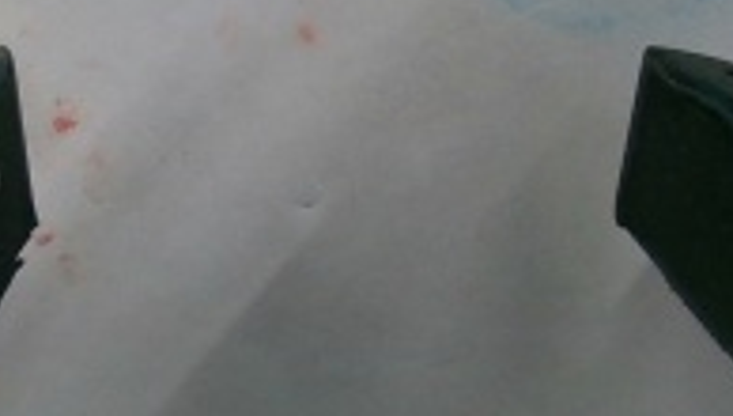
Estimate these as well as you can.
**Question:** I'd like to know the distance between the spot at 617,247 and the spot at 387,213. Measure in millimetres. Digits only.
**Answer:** 32

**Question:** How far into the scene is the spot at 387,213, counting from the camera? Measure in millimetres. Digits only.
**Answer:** 124

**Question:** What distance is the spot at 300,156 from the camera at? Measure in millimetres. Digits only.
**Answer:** 129

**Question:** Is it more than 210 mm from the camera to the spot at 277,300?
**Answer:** No.

